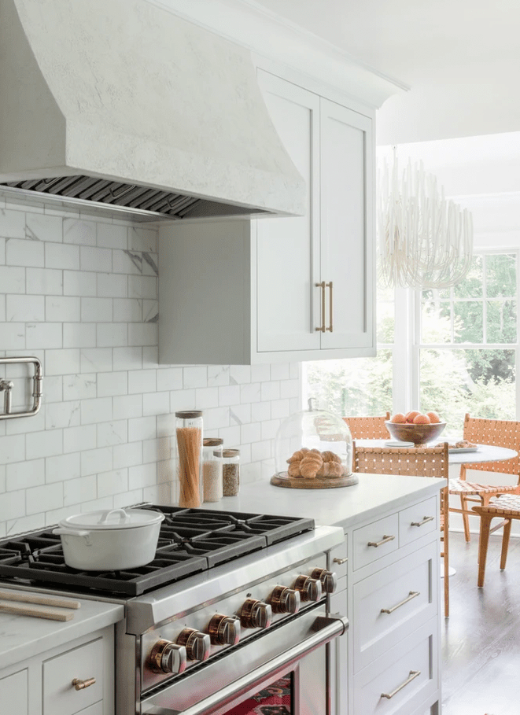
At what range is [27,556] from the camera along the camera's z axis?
85.7 inches

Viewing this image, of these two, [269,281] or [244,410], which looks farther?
[244,410]

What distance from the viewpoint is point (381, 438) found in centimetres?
660

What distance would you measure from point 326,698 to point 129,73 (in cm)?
179

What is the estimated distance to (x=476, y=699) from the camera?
3704 millimetres

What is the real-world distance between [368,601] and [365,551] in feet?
0.57

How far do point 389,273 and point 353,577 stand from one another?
290 centimetres

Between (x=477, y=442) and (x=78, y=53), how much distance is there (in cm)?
509

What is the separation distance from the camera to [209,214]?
2.82m

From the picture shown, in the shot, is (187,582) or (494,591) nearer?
(187,582)

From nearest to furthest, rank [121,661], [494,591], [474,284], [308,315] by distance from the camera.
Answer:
[121,661] → [308,315] → [494,591] → [474,284]

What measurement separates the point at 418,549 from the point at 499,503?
101 inches

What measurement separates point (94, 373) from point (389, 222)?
114 inches

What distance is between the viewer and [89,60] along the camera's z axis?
2105mm

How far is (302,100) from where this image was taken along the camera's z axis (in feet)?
10.3

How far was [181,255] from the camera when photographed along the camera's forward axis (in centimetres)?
298

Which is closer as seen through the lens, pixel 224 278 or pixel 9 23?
pixel 9 23

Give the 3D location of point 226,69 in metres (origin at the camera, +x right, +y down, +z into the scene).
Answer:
(-0.10, -0.85, 2.64)

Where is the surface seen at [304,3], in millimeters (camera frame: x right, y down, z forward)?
(136, -1090, 2744)

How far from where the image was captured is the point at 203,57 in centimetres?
255

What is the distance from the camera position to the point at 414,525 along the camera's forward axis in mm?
3254

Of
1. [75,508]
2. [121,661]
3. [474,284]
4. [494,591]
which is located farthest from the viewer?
[474,284]

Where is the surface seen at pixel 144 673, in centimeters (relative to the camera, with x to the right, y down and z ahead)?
(-24, 66, 182)
